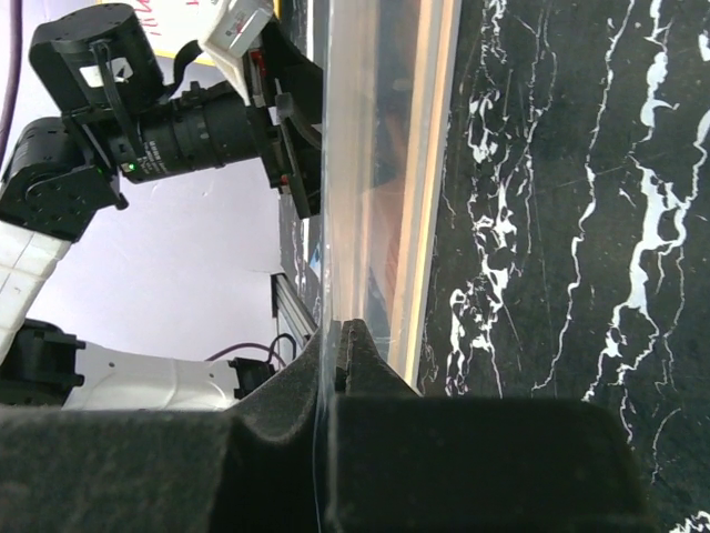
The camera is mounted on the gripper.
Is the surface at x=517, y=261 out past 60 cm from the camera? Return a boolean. False
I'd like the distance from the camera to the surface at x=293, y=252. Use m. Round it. Somewhere near 0.81 m.
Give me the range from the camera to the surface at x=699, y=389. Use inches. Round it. Depth: 8 in.
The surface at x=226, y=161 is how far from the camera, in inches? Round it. The camera is 15 in from the surface at x=226, y=161.
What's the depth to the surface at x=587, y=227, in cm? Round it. About 24 cm.
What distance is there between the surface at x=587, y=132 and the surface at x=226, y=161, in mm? Best guess: 256 mm.
